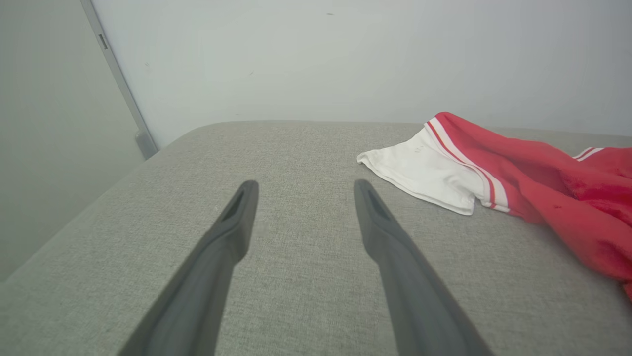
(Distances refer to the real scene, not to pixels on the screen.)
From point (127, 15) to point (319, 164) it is 66.4 cm.
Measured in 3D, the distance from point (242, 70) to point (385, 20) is 35.2 cm.
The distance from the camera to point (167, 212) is 26.0 cm.
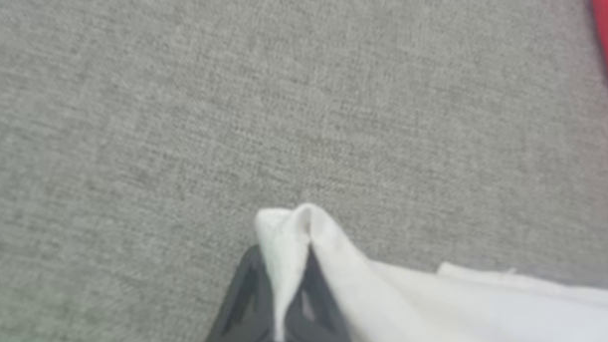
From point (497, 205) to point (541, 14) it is 8.3 cm.
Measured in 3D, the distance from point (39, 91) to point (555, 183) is 12.6 cm.
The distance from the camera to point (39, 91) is 10.9 cm.
